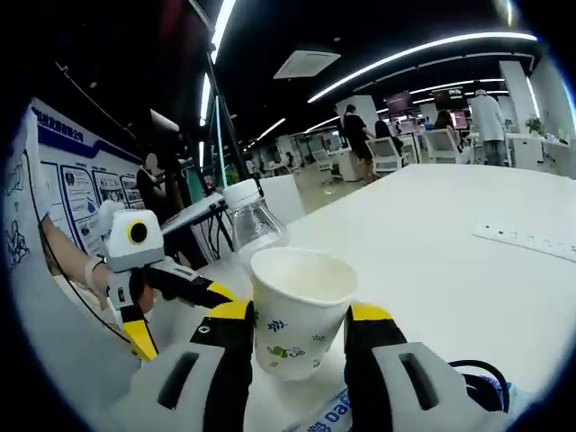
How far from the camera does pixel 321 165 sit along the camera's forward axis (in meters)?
4.748

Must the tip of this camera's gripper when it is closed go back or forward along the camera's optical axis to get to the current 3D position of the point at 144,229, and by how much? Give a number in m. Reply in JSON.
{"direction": "forward", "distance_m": 0.029}

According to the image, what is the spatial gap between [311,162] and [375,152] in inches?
120.66

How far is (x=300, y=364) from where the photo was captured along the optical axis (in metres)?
0.092

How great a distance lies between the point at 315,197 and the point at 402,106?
8.146ft

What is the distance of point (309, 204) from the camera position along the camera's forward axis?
11.281 feet

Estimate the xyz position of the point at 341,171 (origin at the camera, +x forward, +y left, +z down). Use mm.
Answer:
(4267, -1038, -1117)

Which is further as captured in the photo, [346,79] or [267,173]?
[267,173]

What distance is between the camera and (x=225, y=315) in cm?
8.1

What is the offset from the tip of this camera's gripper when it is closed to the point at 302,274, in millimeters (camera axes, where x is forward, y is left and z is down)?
(-23, 8, -24)

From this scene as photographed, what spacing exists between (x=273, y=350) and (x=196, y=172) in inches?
54.71

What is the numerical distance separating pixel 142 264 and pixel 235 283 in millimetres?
207

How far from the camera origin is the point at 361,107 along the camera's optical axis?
4.656 meters

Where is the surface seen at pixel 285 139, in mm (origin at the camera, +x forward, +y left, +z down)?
(5325, 342, -2368)

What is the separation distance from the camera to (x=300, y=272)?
105 mm

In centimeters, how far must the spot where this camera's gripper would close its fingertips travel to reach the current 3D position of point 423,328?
13.4

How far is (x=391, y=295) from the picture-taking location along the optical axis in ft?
0.670

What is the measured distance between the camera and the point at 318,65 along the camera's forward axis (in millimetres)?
2508

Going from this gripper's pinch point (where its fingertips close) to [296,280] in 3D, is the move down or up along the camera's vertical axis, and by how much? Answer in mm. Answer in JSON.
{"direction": "up", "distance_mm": 22}

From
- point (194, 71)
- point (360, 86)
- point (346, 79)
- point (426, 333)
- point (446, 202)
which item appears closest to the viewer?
point (426, 333)

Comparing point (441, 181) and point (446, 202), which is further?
point (441, 181)

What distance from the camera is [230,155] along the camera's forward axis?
0.561 meters

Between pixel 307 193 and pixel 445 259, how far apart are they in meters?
4.145

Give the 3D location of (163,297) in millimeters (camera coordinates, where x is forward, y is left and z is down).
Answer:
(341, 320, 187)

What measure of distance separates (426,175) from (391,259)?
0.534 m

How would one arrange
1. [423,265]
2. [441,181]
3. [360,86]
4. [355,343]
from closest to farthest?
[355,343]
[423,265]
[441,181]
[360,86]

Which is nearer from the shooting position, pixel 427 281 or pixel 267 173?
pixel 427 281
